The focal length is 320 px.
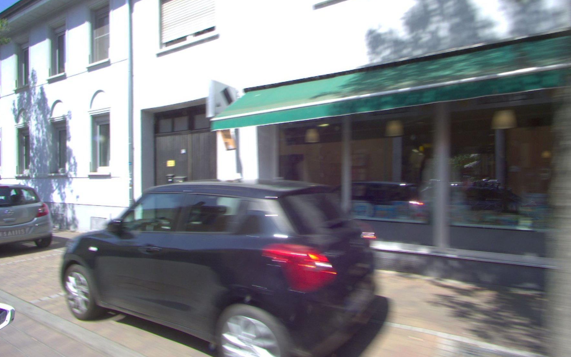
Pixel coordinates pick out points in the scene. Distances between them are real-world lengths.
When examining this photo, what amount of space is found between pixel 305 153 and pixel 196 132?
10.6 ft

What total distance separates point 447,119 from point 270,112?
2.69 m

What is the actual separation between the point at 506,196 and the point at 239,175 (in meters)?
9.85

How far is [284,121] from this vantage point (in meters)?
4.76

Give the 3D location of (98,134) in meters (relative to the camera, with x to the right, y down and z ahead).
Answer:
(-5.82, -1.33, 10.07)

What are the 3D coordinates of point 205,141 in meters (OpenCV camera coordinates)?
(-2.00, -0.90, 7.99)

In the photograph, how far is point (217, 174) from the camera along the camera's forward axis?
776 centimetres

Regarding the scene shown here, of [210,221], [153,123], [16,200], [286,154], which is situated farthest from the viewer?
[153,123]

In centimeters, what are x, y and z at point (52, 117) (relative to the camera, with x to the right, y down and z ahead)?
(-797, -201, 1112)

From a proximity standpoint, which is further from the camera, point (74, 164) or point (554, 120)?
point (74, 164)

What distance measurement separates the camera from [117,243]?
3413 millimetres

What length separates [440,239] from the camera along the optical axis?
186 inches

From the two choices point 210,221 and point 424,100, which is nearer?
point 210,221

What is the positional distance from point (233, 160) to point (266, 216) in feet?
14.8

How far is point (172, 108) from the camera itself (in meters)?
8.40

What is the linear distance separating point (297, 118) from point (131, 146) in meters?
6.01

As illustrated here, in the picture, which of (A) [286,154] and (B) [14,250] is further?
(B) [14,250]

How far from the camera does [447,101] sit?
357 centimetres

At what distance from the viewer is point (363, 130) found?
9708 millimetres

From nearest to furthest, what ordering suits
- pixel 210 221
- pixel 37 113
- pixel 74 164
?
1. pixel 210 221
2. pixel 74 164
3. pixel 37 113

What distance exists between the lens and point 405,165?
9026 millimetres

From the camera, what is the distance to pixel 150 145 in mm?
8897

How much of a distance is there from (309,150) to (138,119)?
4.85 meters
